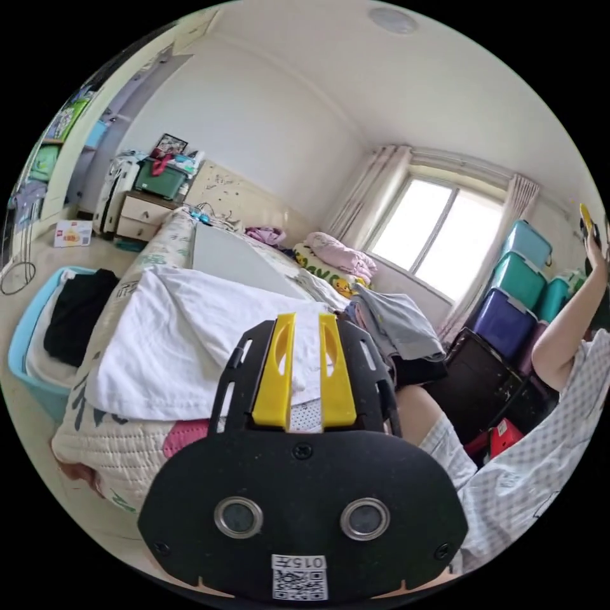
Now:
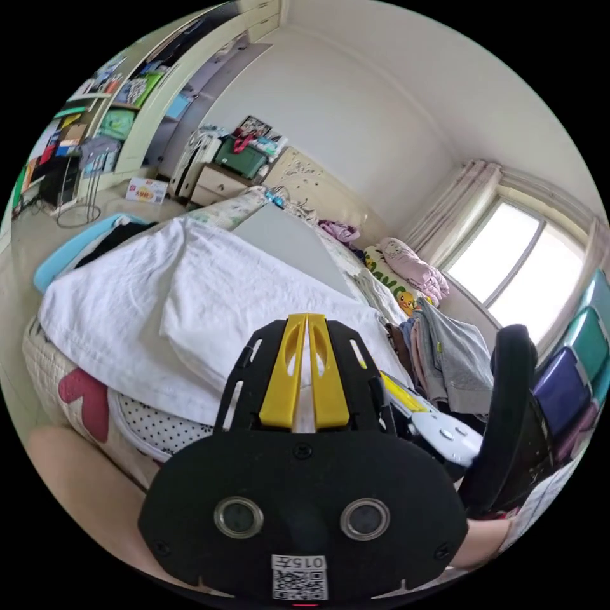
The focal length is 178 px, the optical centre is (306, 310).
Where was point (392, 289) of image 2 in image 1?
[327, 279]
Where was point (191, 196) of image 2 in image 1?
[116, 229]
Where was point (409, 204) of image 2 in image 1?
[326, 197]
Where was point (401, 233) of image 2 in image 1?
[324, 225]
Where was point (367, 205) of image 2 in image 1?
[287, 205]
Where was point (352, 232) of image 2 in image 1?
[279, 233]
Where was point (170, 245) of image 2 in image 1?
[160, 296]
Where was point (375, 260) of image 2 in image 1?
[306, 256]
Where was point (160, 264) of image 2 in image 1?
[168, 316]
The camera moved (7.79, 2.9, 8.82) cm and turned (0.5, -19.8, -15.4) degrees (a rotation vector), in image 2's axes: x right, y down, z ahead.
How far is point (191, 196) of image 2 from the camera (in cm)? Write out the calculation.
Match in image 1: (116, 229)
Lens distortion: too large to triangulate
Depth by eye ~ 119.0 cm
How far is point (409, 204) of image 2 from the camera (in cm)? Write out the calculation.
Match in image 1: (326, 197)
Lens distortion: too large to triangulate
Depth by eye ~ 192.8 cm
